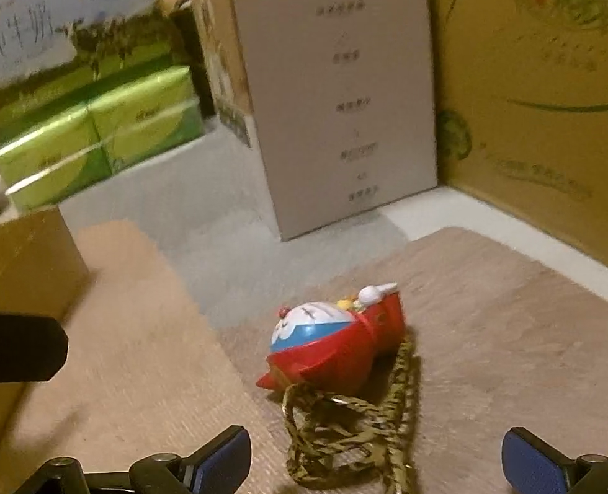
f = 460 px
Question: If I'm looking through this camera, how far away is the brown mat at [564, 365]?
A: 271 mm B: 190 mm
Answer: B

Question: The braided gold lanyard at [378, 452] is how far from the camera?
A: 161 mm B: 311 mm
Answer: A

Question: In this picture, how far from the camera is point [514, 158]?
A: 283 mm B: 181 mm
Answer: A

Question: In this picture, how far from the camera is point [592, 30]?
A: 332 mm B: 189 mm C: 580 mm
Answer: B

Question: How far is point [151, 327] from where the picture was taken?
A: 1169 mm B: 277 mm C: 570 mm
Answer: B

